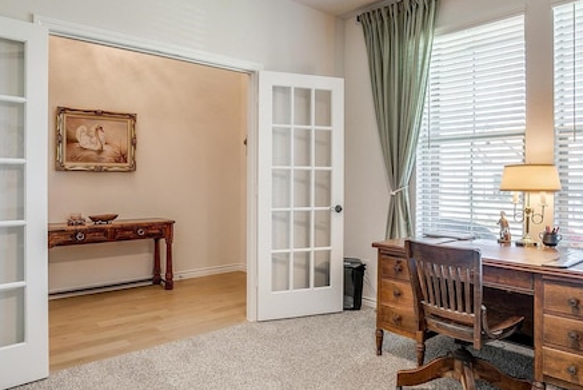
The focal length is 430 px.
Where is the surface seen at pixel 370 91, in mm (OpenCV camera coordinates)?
(760, -995, 4097)

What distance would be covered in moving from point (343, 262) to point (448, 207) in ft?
3.58

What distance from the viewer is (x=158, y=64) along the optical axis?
5186mm

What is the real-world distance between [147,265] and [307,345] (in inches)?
108

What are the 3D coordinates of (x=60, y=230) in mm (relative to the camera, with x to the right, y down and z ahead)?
(-2166, 329, 4150)

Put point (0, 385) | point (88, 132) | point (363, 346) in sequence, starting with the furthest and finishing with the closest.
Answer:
point (88, 132)
point (363, 346)
point (0, 385)

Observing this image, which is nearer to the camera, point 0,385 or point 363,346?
point 0,385

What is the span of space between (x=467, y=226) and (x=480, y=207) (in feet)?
0.63

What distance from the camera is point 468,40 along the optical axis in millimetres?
3415

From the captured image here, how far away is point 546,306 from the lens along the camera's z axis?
216 cm

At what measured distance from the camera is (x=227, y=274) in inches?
224

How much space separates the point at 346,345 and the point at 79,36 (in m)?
2.77

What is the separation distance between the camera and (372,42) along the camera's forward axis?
395cm

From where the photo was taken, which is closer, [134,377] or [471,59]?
[134,377]

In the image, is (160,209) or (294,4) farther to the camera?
(160,209)

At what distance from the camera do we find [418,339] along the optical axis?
252cm

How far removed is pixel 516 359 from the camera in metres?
2.88

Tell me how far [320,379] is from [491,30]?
283cm

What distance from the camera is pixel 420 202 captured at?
12.4 ft

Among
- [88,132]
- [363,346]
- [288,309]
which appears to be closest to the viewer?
[363,346]

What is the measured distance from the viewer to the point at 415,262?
2.37 m

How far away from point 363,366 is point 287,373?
1.62 ft

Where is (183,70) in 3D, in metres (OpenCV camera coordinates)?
(-1.34, -1.55, 5.38)
